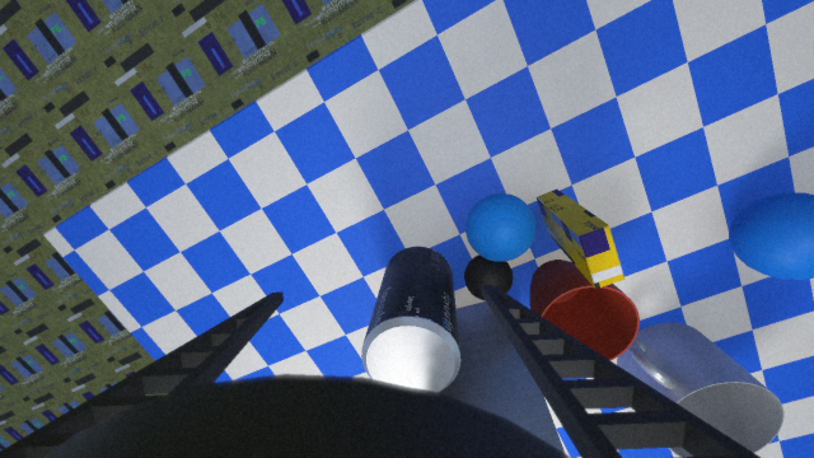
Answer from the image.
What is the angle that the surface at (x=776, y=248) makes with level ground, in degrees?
Around 51°
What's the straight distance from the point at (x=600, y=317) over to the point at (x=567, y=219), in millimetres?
Around 115 mm
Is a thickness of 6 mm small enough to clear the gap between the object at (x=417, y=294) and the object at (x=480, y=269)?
Yes
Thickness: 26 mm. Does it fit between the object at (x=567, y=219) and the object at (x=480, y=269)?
Yes
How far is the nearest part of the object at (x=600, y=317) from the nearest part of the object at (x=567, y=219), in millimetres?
Around 11 mm
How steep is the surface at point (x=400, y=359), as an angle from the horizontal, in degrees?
Around 0°
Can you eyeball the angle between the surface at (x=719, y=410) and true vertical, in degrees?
Around 0°
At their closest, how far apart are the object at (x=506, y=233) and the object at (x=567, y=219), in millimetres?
Around 11 mm
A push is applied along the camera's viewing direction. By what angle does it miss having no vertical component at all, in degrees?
Around 69°
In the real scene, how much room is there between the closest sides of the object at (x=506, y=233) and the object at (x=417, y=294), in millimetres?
Around 31 mm
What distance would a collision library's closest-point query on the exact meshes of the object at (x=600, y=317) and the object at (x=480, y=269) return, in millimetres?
Around 17 mm
